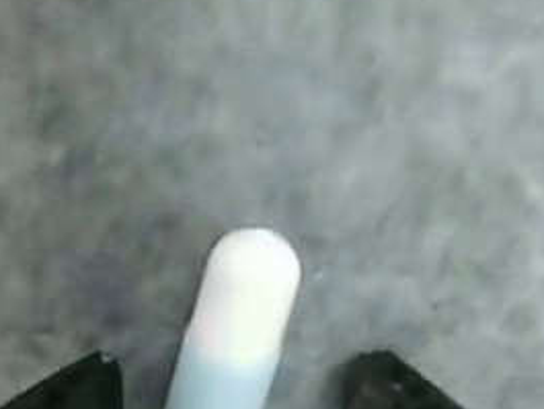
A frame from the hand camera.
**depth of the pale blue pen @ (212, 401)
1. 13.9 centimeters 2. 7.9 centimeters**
1

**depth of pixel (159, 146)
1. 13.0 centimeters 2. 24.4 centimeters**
1

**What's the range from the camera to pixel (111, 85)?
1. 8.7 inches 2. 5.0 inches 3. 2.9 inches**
2

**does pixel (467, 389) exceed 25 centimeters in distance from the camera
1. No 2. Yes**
1

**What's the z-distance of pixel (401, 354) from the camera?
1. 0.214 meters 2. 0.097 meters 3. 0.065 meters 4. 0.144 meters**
4

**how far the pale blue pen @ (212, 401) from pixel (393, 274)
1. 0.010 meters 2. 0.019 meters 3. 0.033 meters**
3

